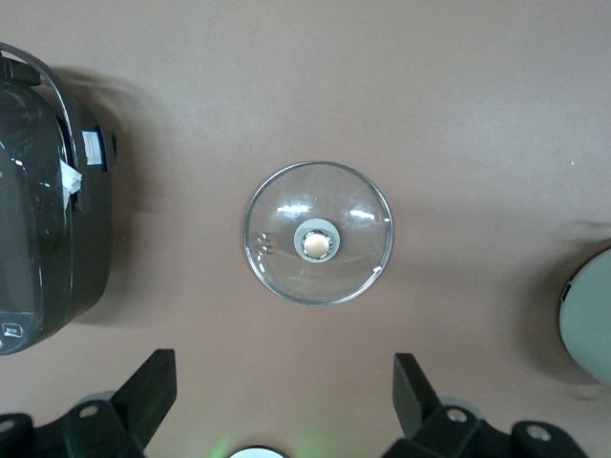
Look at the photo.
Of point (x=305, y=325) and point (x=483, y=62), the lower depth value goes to point (x=483, y=62).
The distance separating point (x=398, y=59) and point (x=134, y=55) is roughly 39.7 centimeters.
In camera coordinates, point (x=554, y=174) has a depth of 57.7 centimeters.
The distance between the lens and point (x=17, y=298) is 44.7 centimeters.
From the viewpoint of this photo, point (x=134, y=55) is 55.4 centimeters away.
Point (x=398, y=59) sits 54.8 centimeters from the camera.
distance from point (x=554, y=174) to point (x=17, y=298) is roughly 77.2 centimeters
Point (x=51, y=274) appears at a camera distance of 45.5 centimeters.
